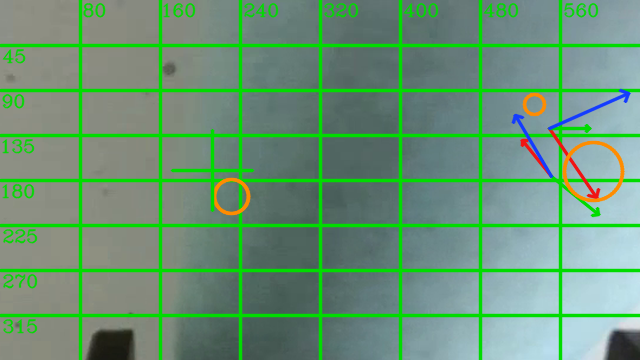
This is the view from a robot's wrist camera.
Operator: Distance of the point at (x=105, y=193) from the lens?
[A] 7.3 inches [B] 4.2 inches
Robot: A
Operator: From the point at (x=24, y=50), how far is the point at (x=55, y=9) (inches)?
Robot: 0.4 inches
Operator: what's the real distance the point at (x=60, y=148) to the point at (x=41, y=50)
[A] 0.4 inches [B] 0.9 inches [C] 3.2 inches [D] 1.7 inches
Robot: B
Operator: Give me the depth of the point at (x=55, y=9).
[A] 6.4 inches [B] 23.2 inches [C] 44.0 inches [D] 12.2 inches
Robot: A
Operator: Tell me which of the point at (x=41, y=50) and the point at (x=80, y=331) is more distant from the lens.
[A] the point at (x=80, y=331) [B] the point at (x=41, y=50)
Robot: A
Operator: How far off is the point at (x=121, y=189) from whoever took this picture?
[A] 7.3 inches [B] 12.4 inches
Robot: A
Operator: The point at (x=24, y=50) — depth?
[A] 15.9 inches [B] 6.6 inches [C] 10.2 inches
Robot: B
